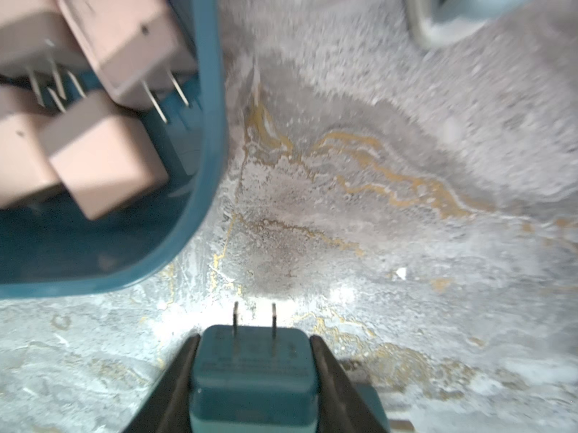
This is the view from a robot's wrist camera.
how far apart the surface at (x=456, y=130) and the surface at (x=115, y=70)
It comes to 159 millimetres.
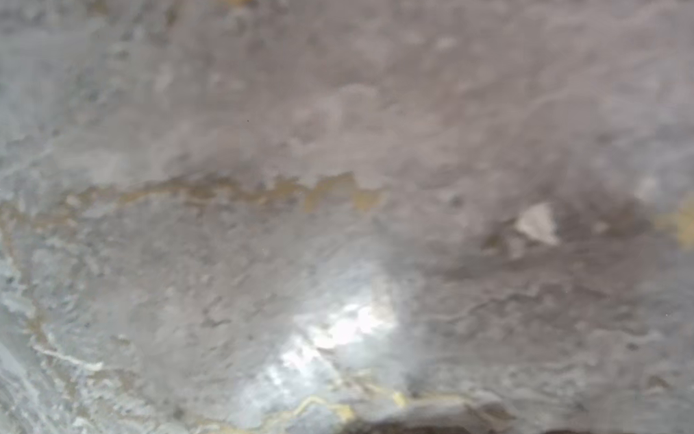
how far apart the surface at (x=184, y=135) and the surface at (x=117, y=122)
It comes to 12 millimetres.
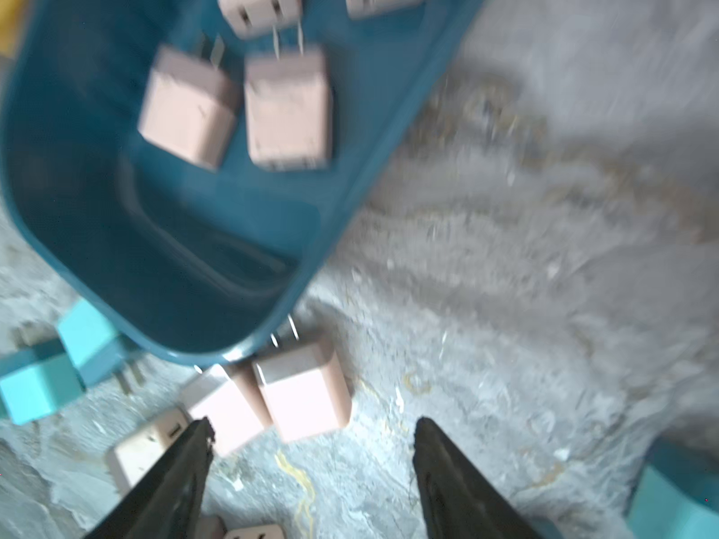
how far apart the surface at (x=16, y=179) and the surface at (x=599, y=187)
It comes to 287 millimetres.
